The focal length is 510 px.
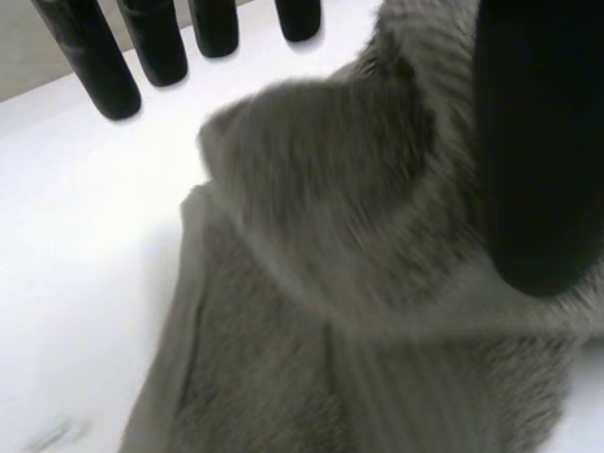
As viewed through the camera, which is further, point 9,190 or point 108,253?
point 9,190

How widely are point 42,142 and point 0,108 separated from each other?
190 millimetres

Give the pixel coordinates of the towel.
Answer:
(331,318)

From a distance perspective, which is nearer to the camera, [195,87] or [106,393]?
[106,393]

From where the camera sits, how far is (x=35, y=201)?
0.390m

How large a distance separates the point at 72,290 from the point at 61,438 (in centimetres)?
9.6

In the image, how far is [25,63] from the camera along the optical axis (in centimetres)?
63.3

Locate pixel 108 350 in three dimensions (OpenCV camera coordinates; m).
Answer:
(-0.088, 0.057, 0.235)

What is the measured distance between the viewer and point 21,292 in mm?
294

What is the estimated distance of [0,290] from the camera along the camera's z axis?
0.991 feet

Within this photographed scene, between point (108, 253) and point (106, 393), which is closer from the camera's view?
point (106, 393)

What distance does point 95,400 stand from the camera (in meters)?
0.214

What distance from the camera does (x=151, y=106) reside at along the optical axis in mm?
477

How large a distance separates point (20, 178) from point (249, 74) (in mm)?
218

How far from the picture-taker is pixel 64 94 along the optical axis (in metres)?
0.589

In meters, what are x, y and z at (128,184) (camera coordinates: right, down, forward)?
(-0.125, -0.031, 0.366)

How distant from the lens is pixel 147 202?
336 mm

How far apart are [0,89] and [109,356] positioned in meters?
0.554
